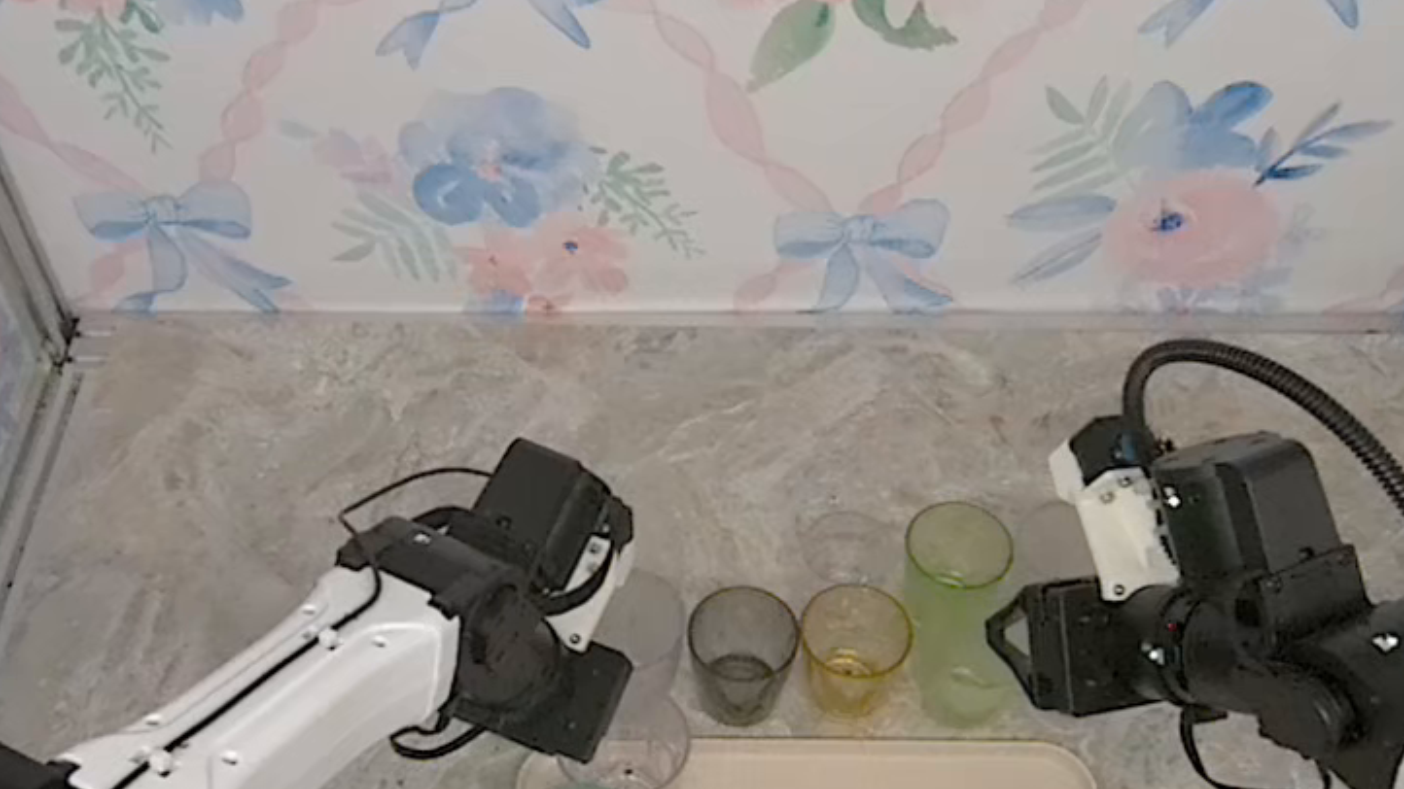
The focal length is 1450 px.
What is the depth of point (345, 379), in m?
1.209
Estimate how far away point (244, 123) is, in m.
1.133
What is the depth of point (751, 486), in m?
1.142
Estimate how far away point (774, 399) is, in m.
1.201
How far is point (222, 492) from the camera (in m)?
1.125
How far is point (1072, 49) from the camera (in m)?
1.088
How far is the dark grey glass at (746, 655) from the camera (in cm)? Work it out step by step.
Edges: (746, 583), (746, 727)
True span ≈ 9.7 cm
Apparent span = 727 - 583 = 144 px
Distance from the camera = focal length * true span / apparent span = 1450 * 9.7 / 144 = 97.7 cm
